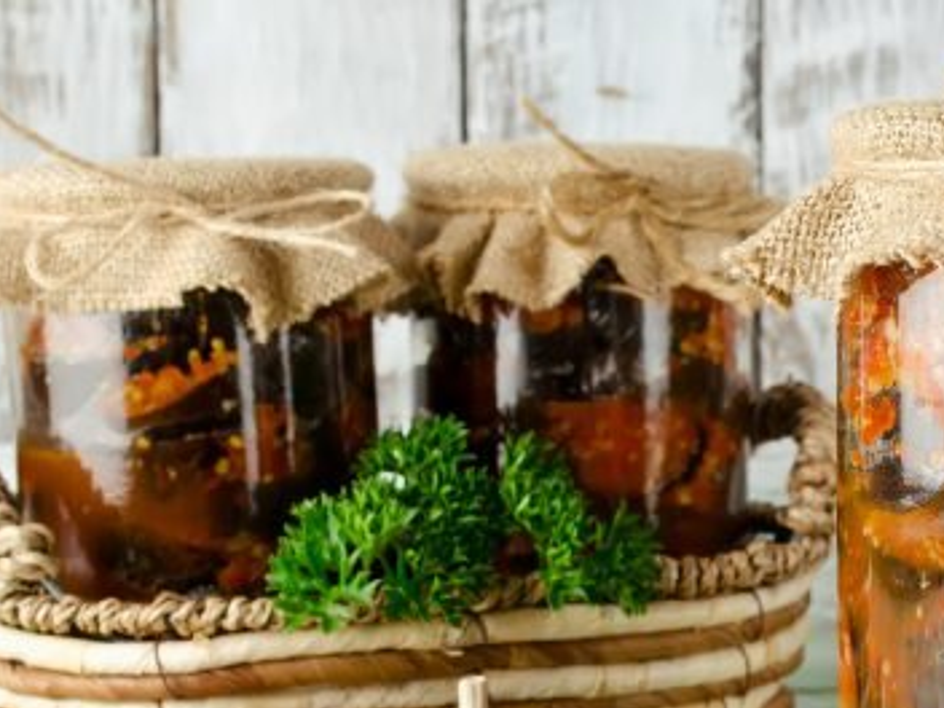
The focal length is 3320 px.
Please tell me the depth of the green herb bunch near 392,535 as seen from the camera. Use cm.
78.2
Give me the range from the camera to the surface at 915,28. Use cm.
102.9
Between the surface at 596,186 and the green herb bunch near 392,535, what's the distance (cm)?
10.6
distance from camera to the surface at 585,65 (cm)?
103.7
From this vantage point, how far off is the surface at 596,186 (cm)?
82.2
I'd like the distance from the camera to the surface at 524,213. Use cm.
82.8
I need the actual distance from the surface at 524,213 to the surface at 585,65, not the on-screen one. Use cm.
22.0
